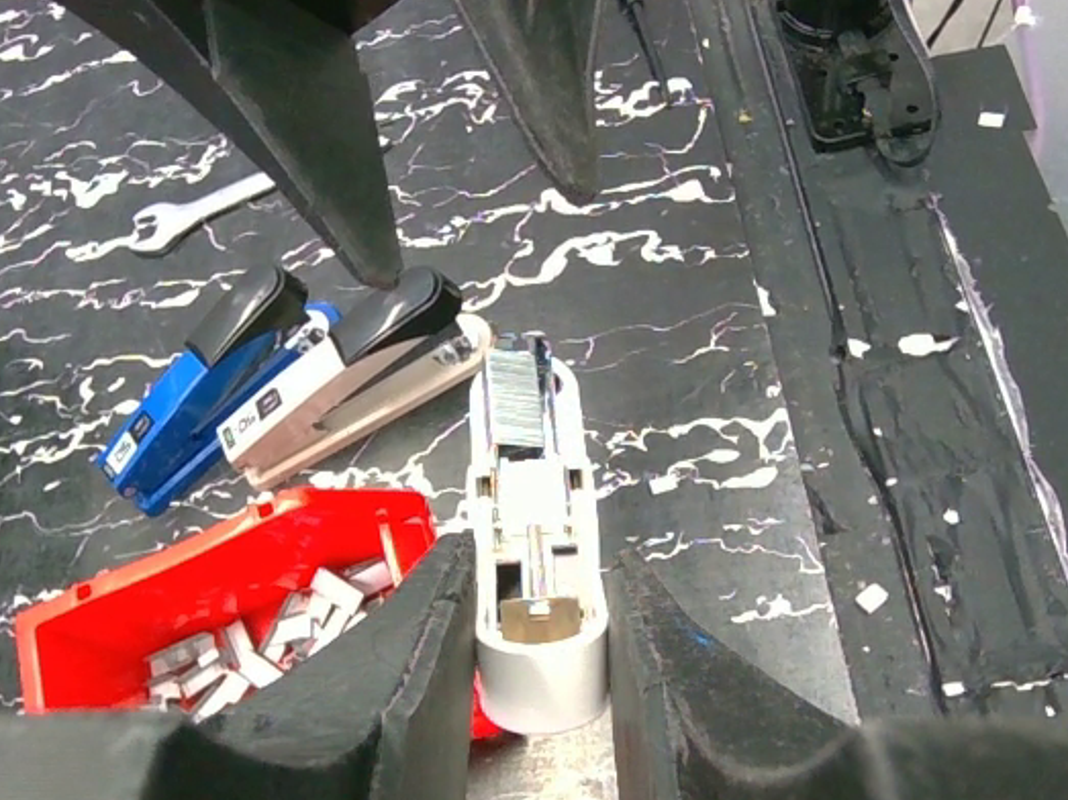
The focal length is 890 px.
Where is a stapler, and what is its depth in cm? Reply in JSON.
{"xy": [262, 327], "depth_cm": 45.7}
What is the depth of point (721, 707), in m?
0.08
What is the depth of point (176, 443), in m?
0.47
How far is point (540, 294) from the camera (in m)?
0.49
